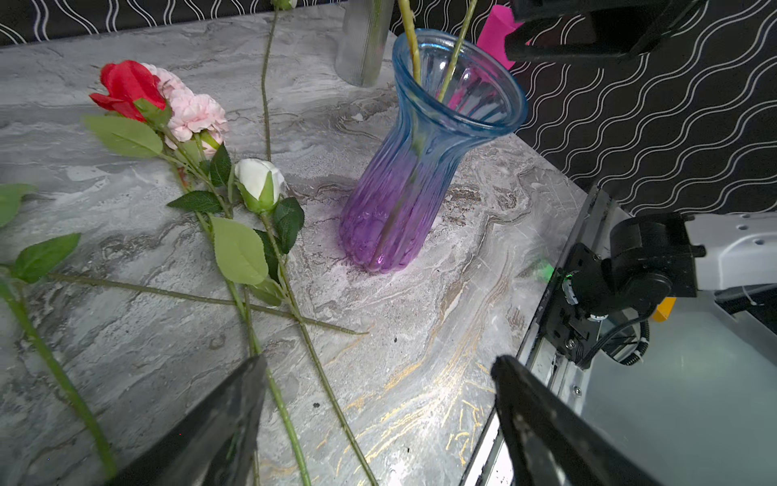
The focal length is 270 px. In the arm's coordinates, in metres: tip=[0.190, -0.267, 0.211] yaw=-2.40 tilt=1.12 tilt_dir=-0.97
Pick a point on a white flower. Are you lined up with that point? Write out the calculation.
White flower: pixel (252, 169)
Going straight down, the gripper lands at: (320, 421)
Gap right in the picture: about -0.108 m
Gap up in the picture: about 0.218 m
Picture right, in the arm's axes = (cos(yaw), sin(yaw)) = (cos(-2.40), sin(-2.40)) = (-0.737, -0.675)
Picture up, in the arm's axes = (-sin(yaw), cos(yaw)) = (0.675, -0.737)
Move = gap right * picture right + gap up * picture up = -0.108 * (-0.737, -0.675) + 0.218 * (0.675, -0.737) = (0.227, -0.088) m
Target = tip + move = (0.190, -0.267) + (0.227, -0.088) = (0.417, -0.355) m
Distance to move = sqrt(0.227^2 + (-0.088)^2) = 0.243 m
Lined up (within 0.02 m)? 0.243 >= 0.02, so no
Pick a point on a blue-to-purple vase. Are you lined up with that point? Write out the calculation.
Blue-to-purple vase: pixel (395, 201)
Going straight down, the gripper lands at: (320, 421)
Gap right in the picture: about 0.037 m
Gap up in the picture: about 0.151 m
Picture right, in the arm's axes = (cos(yaw), sin(yaw)) = (cos(-2.40), sin(-2.40)) = (-0.737, -0.675)
Picture up, in the arm's axes = (-sin(yaw), cos(yaw)) = (0.675, -0.737)
Move = gap right * picture right + gap up * picture up = 0.037 * (-0.737, -0.675) + 0.151 * (0.675, -0.737) = (0.075, -0.136) m
Target = tip + move = (0.190, -0.267) + (0.075, -0.136) = (0.265, -0.403) m
Distance to move = sqrt(0.075^2 + (-0.136)^2) = 0.155 m
Lined up (within 0.02 m)? 0.155 >= 0.02, so no
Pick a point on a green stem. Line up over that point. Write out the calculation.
Green stem: pixel (79, 406)
Going straight down, the gripper lands at: (320, 421)
Gap right in the picture: about -0.184 m
Gap up in the picture: about 0.008 m
Picture right, in the arm's axes = (cos(yaw), sin(yaw)) = (cos(-2.40), sin(-2.40)) = (-0.737, -0.675)
Picture up, in the arm's axes = (-sin(yaw), cos(yaw)) = (0.675, -0.737)
Move = gap right * picture right + gap up * picture up = -0.184 * (-0.737, -0.675) + 0.008 * (0.675, -0.737) = (0.141, 0.118) m
Target = tip + move = (0.190, -0.267) + (0.141, 0.118) = (0.331, -0.149) m
Distance to move = sqrt(0.141^2 + 0.118^2) = 0.184 m
Already lined up (within 0.02 m)? 0.184 >= 0.02, so no
